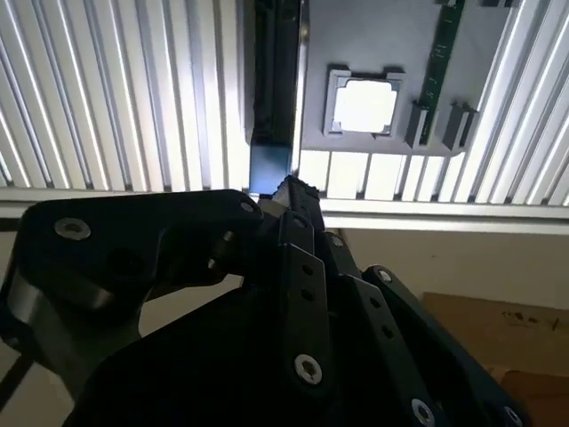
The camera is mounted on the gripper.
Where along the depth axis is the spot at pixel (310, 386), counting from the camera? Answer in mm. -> 62 millimetres
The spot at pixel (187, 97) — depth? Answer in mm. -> 311 millimetres
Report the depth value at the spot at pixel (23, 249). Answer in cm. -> 6.5 centimetres
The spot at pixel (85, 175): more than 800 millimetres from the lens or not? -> No
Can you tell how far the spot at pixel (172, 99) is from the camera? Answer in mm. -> 311 millimetres
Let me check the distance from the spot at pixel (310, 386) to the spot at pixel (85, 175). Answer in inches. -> 14.4 inches
